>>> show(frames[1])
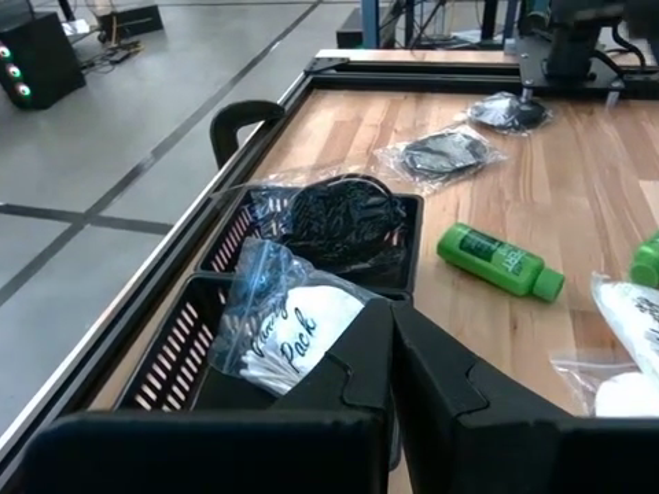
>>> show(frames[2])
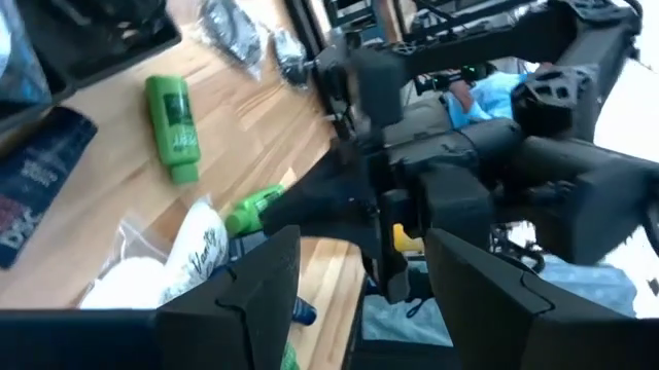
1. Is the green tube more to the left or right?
left
